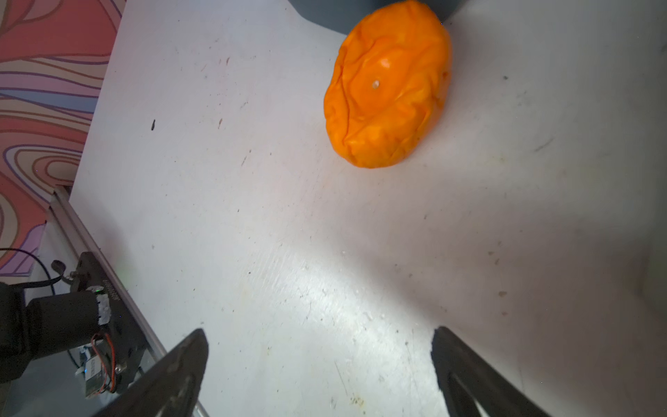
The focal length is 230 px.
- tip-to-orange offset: Right by 0.03 m, up by 0.08 m, forward by 0.07 m
